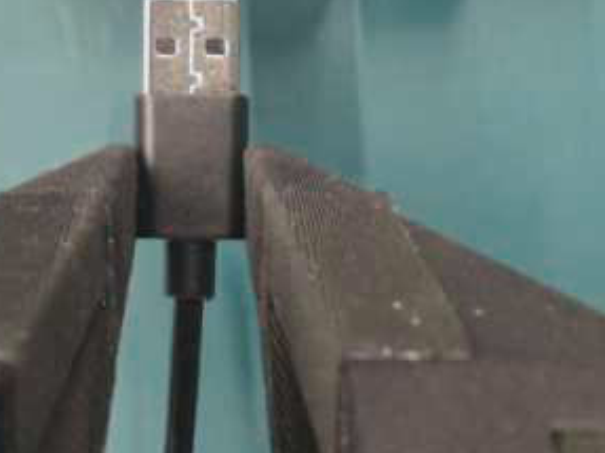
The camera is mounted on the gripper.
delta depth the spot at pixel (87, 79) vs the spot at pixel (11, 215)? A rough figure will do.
0.07 meters.
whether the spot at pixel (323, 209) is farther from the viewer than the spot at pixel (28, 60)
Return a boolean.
False
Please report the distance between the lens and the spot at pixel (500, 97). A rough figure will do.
That's 0.19 meters.
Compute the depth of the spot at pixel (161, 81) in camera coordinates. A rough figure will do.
0.17 meters, roughly.
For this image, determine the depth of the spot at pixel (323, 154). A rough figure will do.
Its depth is about 0.19 meters.
